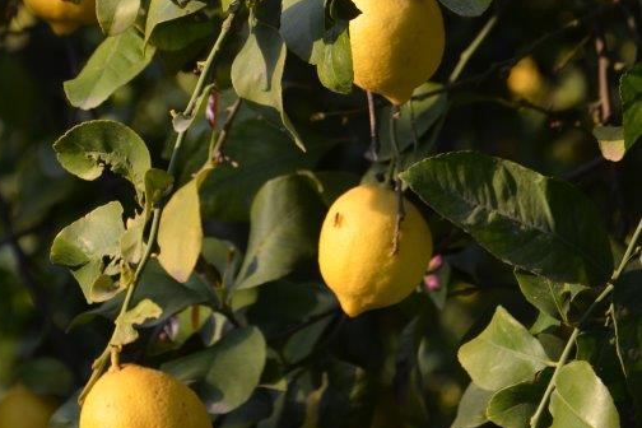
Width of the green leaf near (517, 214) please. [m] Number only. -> 0.05
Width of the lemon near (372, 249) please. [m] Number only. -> 0.07
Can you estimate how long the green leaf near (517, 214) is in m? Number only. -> 0.12
